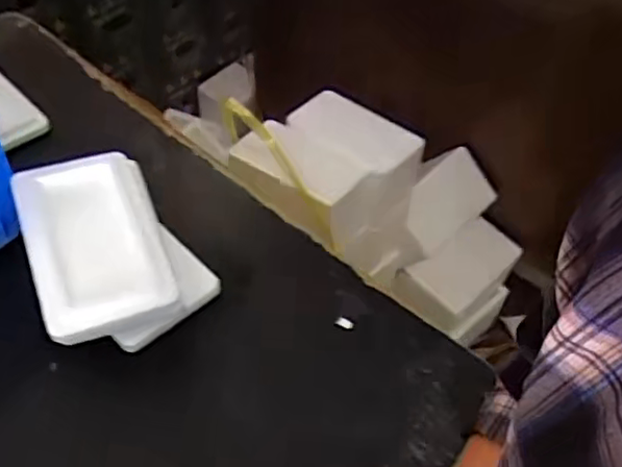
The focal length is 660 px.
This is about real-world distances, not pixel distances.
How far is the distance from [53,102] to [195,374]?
1.404 ft

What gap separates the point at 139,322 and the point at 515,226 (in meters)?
1.059

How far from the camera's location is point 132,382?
656 mm

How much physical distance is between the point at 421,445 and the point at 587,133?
100.8cm

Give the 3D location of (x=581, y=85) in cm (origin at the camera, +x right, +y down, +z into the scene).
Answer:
(55.3, -30.1, 135.6)

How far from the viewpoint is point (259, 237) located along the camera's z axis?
2.507ft

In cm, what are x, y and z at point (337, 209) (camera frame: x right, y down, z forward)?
(4.3, -4.1, 110.2)

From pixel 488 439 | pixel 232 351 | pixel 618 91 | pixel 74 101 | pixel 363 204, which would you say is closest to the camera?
pixel 488 439

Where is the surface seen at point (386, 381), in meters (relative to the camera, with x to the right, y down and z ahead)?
(0.078, 0.153, 0.686)

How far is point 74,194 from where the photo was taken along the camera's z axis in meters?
0.692

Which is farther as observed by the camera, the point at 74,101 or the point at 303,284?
the point at 74,101

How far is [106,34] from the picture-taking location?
1508mm

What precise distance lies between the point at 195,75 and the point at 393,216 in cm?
86.6

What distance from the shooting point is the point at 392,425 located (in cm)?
65.2

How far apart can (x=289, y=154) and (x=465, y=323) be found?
0.632 metres

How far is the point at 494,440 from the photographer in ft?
1.271

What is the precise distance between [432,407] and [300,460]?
0.468 feet

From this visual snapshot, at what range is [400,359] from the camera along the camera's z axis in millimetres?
701

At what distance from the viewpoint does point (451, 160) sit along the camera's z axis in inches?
55.64

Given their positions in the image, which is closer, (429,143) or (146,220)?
(146,220)

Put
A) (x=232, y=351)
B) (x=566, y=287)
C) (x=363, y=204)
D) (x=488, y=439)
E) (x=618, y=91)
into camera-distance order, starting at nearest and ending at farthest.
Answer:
(x=566, y=287) → (x=488, y=439) → (x=232, y=351) → (x=363, y=204) → (x=618, y=91)

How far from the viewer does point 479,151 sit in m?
1.410

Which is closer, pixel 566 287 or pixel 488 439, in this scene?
pixel 566 287
